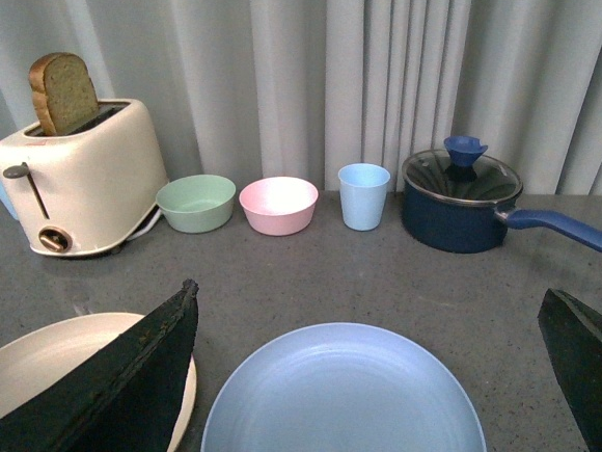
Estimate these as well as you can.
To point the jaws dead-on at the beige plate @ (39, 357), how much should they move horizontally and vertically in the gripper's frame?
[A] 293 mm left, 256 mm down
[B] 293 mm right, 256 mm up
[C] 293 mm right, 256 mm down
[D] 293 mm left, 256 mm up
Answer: A
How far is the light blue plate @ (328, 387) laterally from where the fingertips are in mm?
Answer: 12 mm left
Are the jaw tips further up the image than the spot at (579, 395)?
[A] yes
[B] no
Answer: A
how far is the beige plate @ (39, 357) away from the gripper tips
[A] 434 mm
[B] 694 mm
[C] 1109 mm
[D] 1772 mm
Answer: A
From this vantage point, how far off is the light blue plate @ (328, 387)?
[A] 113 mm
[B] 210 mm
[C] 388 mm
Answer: C
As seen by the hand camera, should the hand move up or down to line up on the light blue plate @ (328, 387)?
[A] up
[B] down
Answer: B
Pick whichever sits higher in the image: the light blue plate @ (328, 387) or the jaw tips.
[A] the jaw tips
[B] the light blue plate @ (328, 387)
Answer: A
